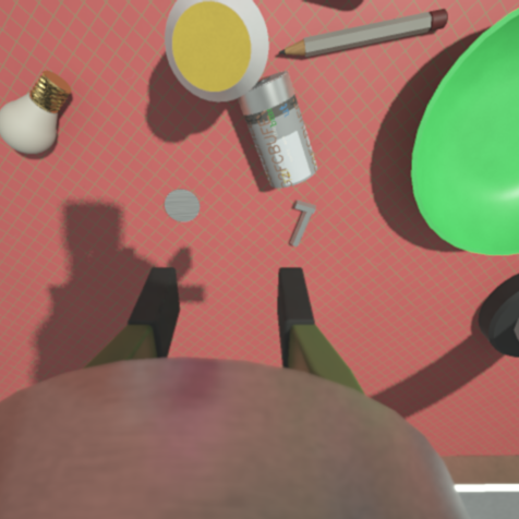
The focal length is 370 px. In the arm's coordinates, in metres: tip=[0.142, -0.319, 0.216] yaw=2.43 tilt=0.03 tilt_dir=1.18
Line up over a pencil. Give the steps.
Pencil: at (369, 34)
Going straight down, the gripper lands at: (237, 153)
Gap right in the picture ~ 0.076 m
Gap up in the picture ~ 0.071 m
Picture right, in the arm's axes = (cos(yaw), sin(yaw)) = (cos(2.43), sin(2.43)) = (-0.757, 0.653)
Picture up, in the arm's axes = (-sin(yaw), cos(yaw)) = (-0.653, -0.757)
Move = gap right * picture right + gap up * picture up = 0.076 * (-0.757, 0.653) + 0.071 * (-0.653, -0.757) = (-0.104, -0.004) m
Goal = tip + move = (0.142, -0.319) + (-0.104, -0.004) = (0.038, -0.323) m
Length of the move = sqrt((-0.104)**2 + (-0.004)**2) = 0.104 m
Lined up before the move (within 0.02 m)? 0.104 >= 0.02, so no
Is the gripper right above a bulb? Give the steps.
Bulb: at (34, 116)
Going straight down, the gripper lands at: (237, 153)
Gap right in the picture ~ -0.116 m
Gap up in the picture ~ 0.028 m
Picture right, in the arm's axes = (cos(yaw), sin(yaw)) = (cos(2.43), sin(2.43)) = (-0.757, 0.653)
Picture up, in the arm's axes = (-sin(yaw), cos(yaw)) = (-0.653, -0.757)
Move = gap right * picture right + gap up * picture up = -0.116 * (-0.757, 0.653) + 0.028 * (-0.653, -0.757) = (0.070, -0.097) m
Goal = tip + move = (0.142, -0.319) + (0.070, -0.097) = (0.212, -0.416) m
Length of the move = sqrt(0.070**2 + (-0.097)**2) = 0.120 m
Lined up (within 0.02 m)? 0.120 >= 0.02, so no
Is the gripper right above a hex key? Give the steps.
Hex key: at (303, 220)
Going straight down, the gripper lands at: (237, 153)
Gap right in the picture ~ 0.049 m
Gap up in the picture ~ -0.048 m
Picture right, in the arm's axes = (cos(yaw), sin(yaw)) = (cos(2.43), sin(2.43)) = (-0.757, 0.653)
Picture up, in the arm's axes = (-sin(yaw), cos(yaw)) = (-0.653, -0.757)
Move = gap right * picture right + gap up * picture up = 0.049 * (-0.757, 0.653) + (-0.048) * (-0.653, -0.757) = (-0.006, 0.068) m
Goal = tip + move = (0.142, -0.319) + (-0.006, 0.068) = (0.136, -0.251) m
Length of the move = sqrt((-0.006)**2 + 0.068**2) = 0.068 m
Lined up (within 0.02 m)? 0.068 >= 0.02, so no
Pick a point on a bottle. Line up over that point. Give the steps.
Bottle: at (216, 47)
Going straight down, the gripper lands at: (237, 153)
Gap right in the picture ~ -0.004 m
Gap up in the picture ~ 0.066 m
Picture right, in the arm's axes = (cos(yaw), sin(yaw)) = (cos(2.43), sin(2.43)) = (-0.757, 0.653)
Picture up, in the arm's axes = (-sin(yaw), cos(yaw)) = (-0.653, -0.757)
Move = gap right * picture right + gap up * picture up = -0.004 * (-0.757, 0.653) + 0.066 * (-0.653, -0.757) = (-0.040, -0.053) m
Goal = tip + move = (0.142, -0.319) + (-0.040, -0.053) = (0.102, -0.372) m
Length of the move = sqrt((-0.040)**2 + (-0.053)**2) = 0.066 m
Lined up before the move (within 0.02 m)? 0.066 >= 0.02, so no
